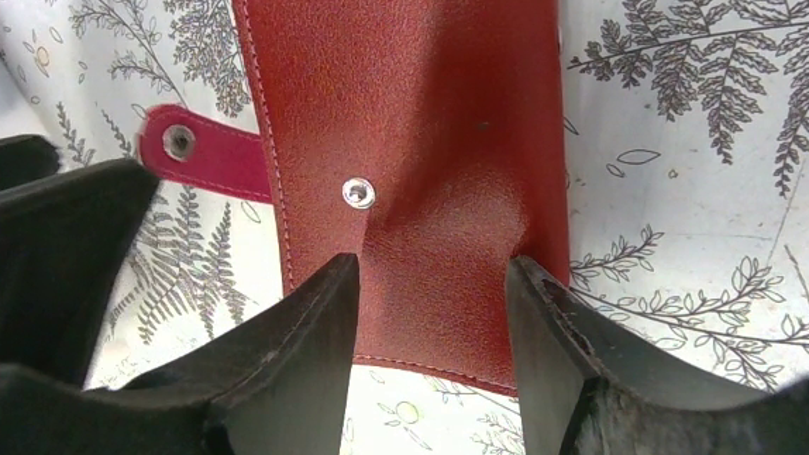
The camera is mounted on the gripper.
The sideways correction needed to align the end effector with the wallet near <402, 157> is 0.7 cm left.
To be level with the wallet near <402, 157>, the gripper must still advance 1.9 cm.
